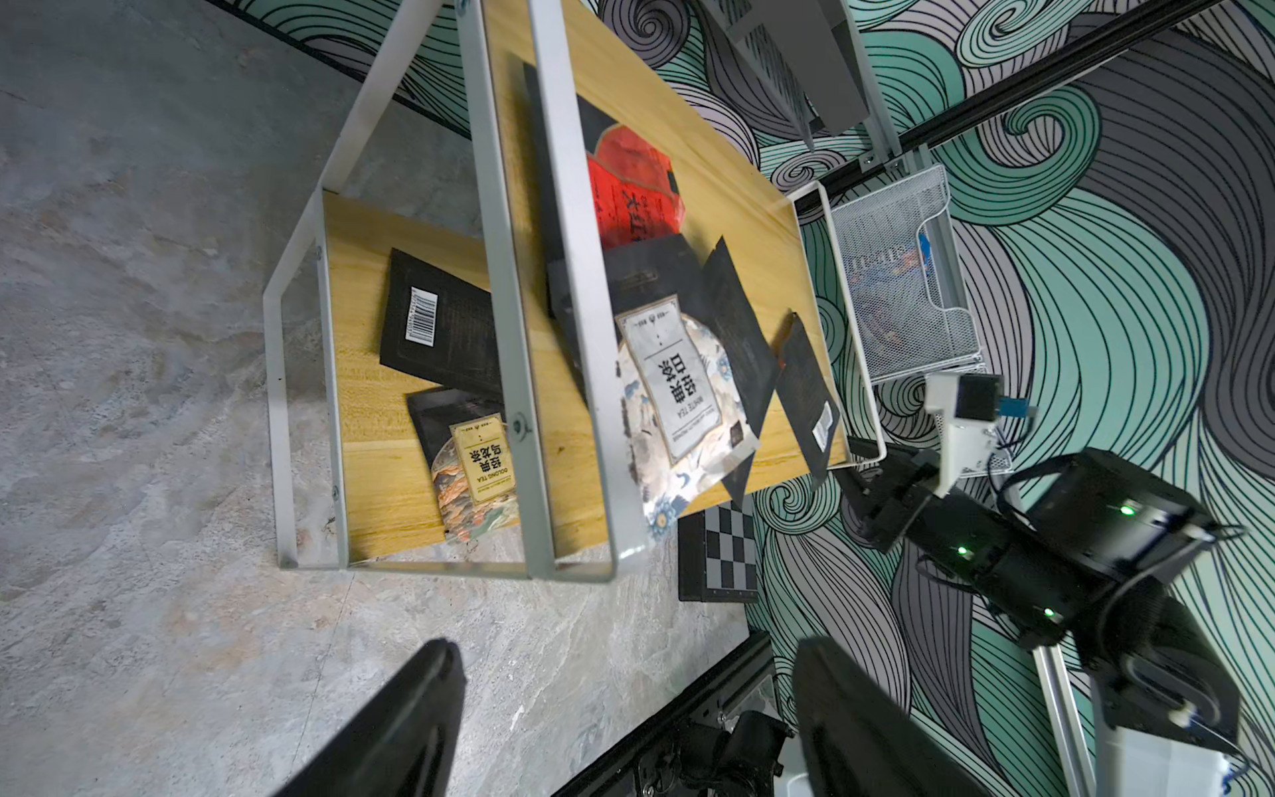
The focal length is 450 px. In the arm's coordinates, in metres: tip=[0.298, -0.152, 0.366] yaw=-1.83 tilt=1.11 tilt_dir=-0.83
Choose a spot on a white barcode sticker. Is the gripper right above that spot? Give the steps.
White barcode sticker: pixel (422, 311)
Going straight down, the gripper lands at: (261, 619)
Error right in the image ≈ 0.009 m
Error up in the image ≈ 0.171 m
Image right, in the arm's axes = (cos(yaw), sin(yaw)) = (cos(-1.83), sin(-1.83)) = (-0.256, -0.967)
Image up, in the arm's axes = (-sin(yaw), cos(yaw)) = (0.967, -0.256)
Move = error right × image right + error up × image up = 0.009 × (-0.256, -0.967) + 0.171 × (0.967, -0.256) = (0.163, -0.052) m
Target = tip + move = (0.298, -0.152) + (0.163, -0.052) = (0.461, -0.204) m
Length of the move = √(0.163² + (-0.052)²) = 0.171 m
Lined up (within 0.02 m)? 0.171 ≥ 0.02, so no
